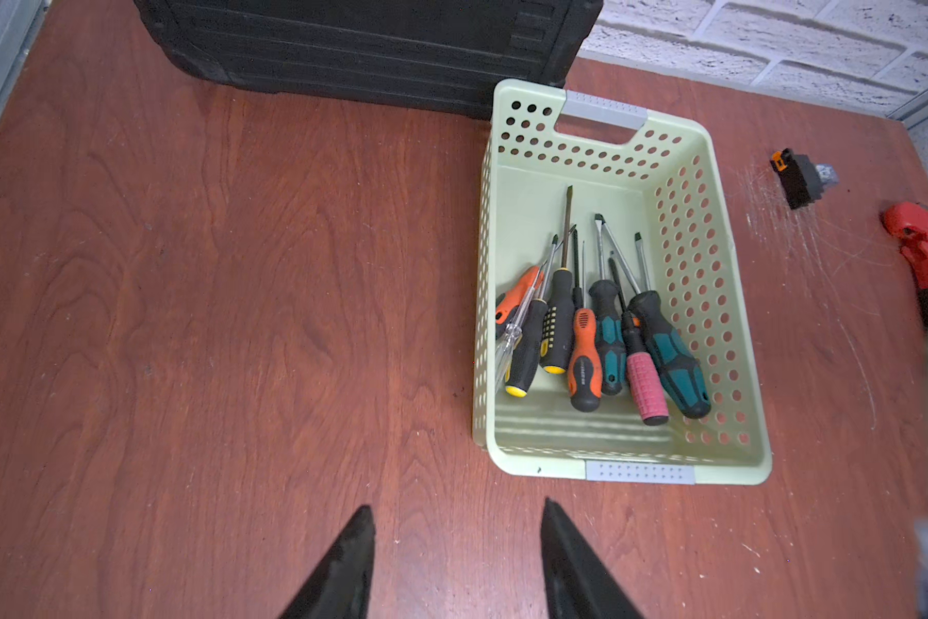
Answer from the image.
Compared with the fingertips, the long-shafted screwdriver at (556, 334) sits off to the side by 8.4 cm right.
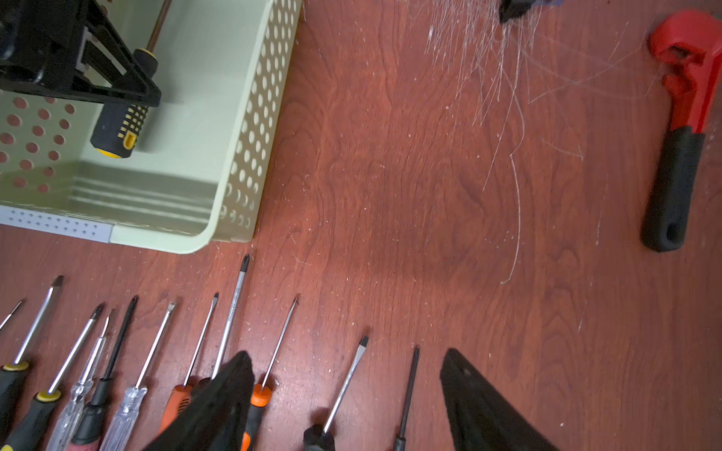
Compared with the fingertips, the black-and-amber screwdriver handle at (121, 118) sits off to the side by 20.6 cm left.
